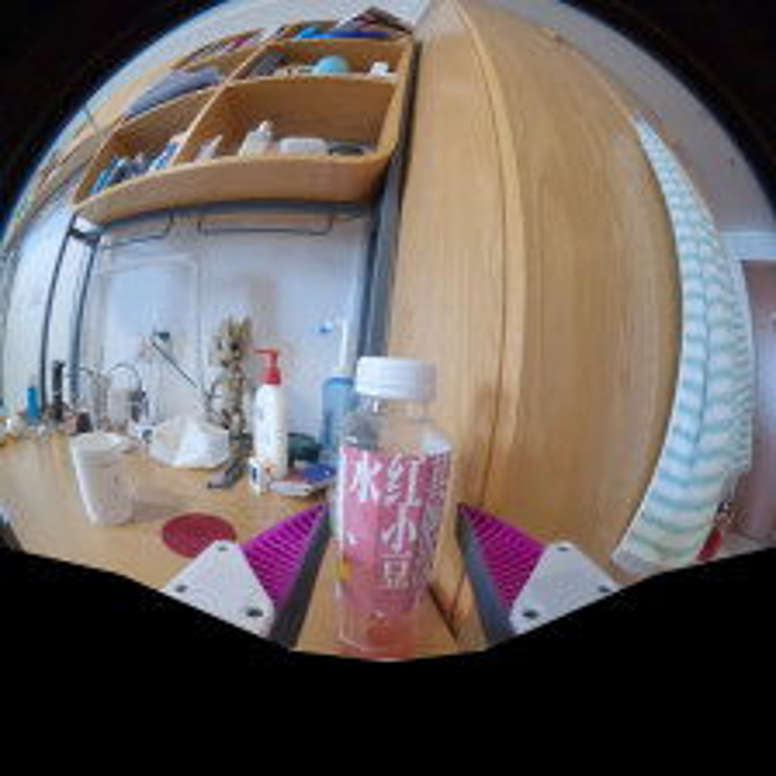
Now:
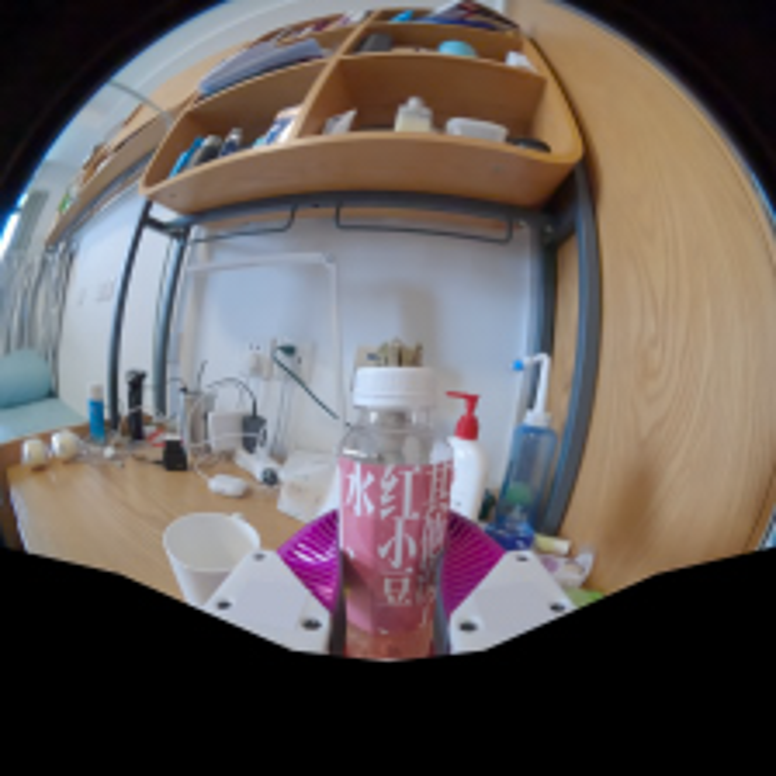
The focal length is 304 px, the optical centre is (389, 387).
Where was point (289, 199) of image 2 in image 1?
[170, 210]
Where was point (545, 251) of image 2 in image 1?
[370, 237]
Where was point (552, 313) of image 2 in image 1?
[371, 289]
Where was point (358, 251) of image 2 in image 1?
[218, 249]
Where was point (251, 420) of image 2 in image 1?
[136, 394]
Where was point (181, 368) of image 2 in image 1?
[88, 359]
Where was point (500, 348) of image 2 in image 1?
[329, 322]
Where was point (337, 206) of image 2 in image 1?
[201, 215]
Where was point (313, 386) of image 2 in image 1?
[181, 363]
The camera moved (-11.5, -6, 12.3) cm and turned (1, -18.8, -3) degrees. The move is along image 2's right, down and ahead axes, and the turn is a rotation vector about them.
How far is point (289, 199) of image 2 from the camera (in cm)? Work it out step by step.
In image 1: (170, 210)
Lens distortion: too large to triangulate
Depth: about 44.6 cm
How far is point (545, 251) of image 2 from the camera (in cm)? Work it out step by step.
In image 1: (370, 237)
Lens distortion: too large to triangulate
Depth: about 46.2 cm
